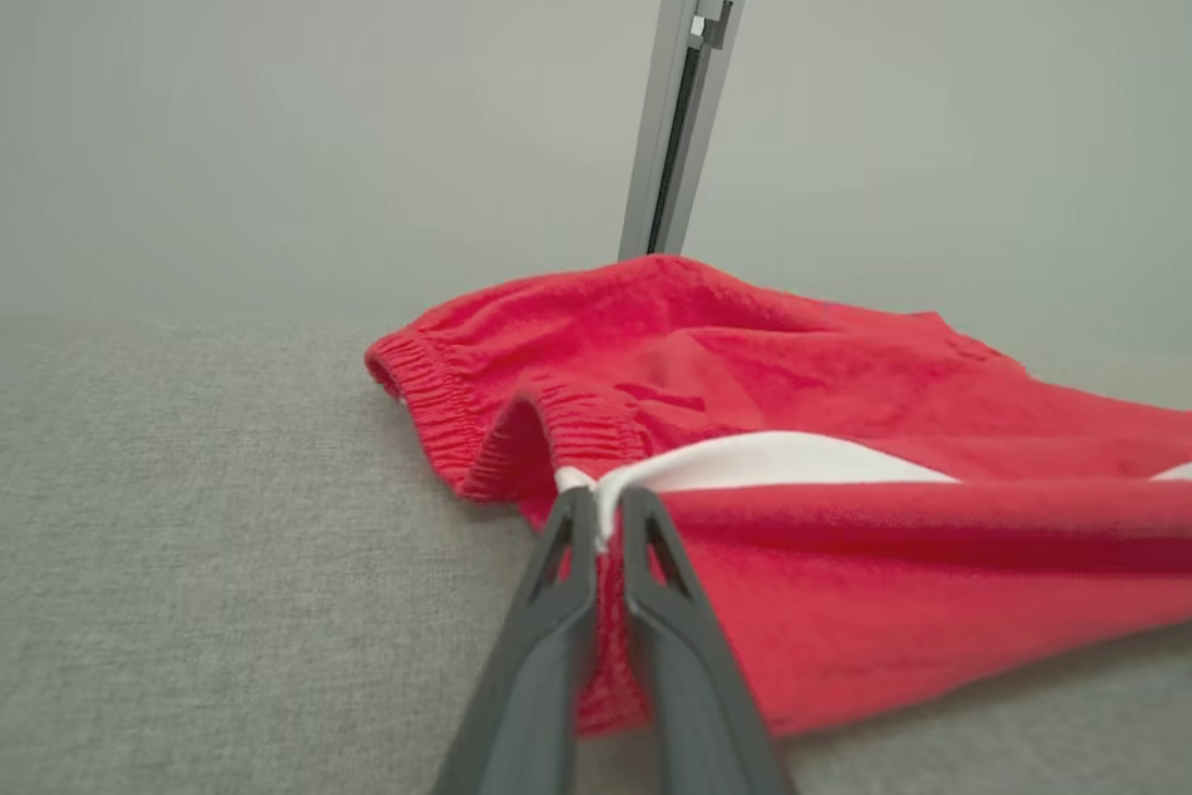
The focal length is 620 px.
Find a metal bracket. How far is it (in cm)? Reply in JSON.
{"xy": [671, 172], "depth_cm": 59.5}
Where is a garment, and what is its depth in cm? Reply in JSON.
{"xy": [771, 391], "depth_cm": 22.8}
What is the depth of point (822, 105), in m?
0.562
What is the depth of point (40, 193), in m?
0.472
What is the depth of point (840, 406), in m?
0.230
